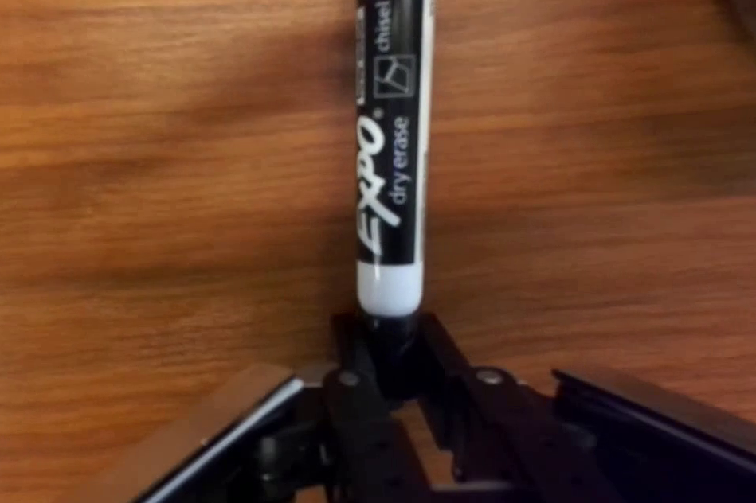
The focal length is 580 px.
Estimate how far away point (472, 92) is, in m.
0.146
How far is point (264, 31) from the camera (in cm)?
14.4
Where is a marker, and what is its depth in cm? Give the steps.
Position in the image: (390, 160)
Edges: (357, 162), (428, 163)
Size in pixels = √((428 − 357)² + (163 − 162)²) = 71 px
Actual size ≈ 1.6 cm
Distance = focal length × actual size / size in pixels = 580 × 1.6 / 71 = 13.1 cm
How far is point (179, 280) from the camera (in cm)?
16.5
